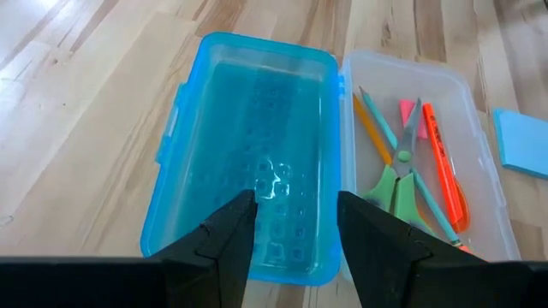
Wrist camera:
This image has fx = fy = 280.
1. In the camera view, does sliding the pink block at 406,103 toward the blue lid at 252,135 mean moving it left or right?
Left.
2. If the image were spun a whole turn in its own plane, would the blue lid lie to the right or left of the pink block at 406,103?
Left.
